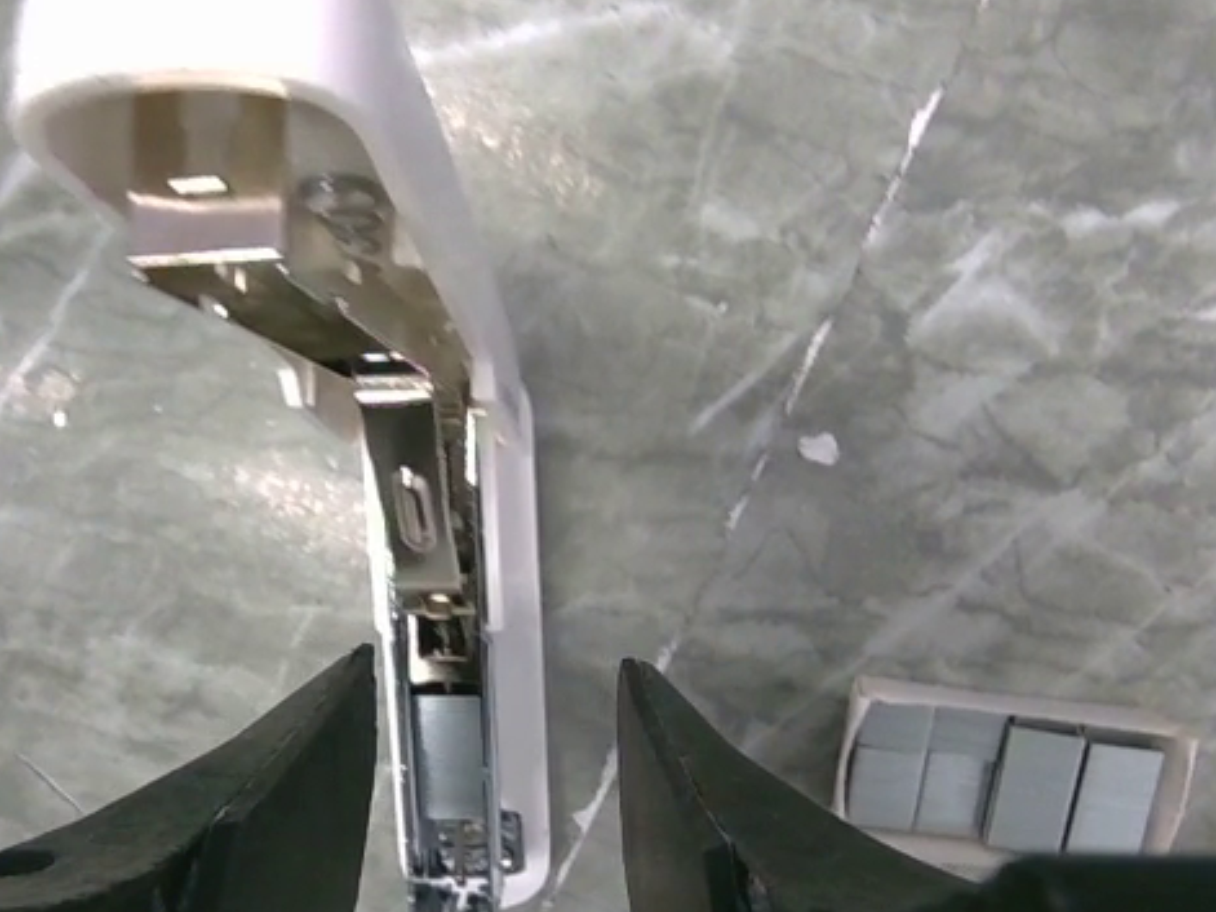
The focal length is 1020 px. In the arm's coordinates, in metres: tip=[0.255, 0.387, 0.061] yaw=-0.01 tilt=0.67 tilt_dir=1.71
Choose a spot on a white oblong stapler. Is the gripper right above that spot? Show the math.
White oblong stapler: at (225, 91)
Spot straight below the gripper: (518, 629)
Gap right in the image ≈ -0.009 m
Gap up in the image ≈ 0.067 m
Image right, in the arm's axes = (cos(yaw), sin(yaw)) = (cos(-0.01), sin(-0.01)) = (1.000, -0.010)
Image up, in the arm's axes = (-sin(yaw), cos(yaw)) = (0.010, 1.000)
Move = gap right × image right + gap up × image up = -0.009 × (1.000, -0.010) + 0.067 × (0.010, 1.000) = (-0.008, 0.067) m
Goal = tip + move = (0.255, 0.387) + (-0.008, 0.067) = (0.247, 0.454) m
Distance to move = √((-0.008)² + 0.067²) = 0.067 m
Lined up (within 0.02 m)? 0.067 ≥ 0.02, so no
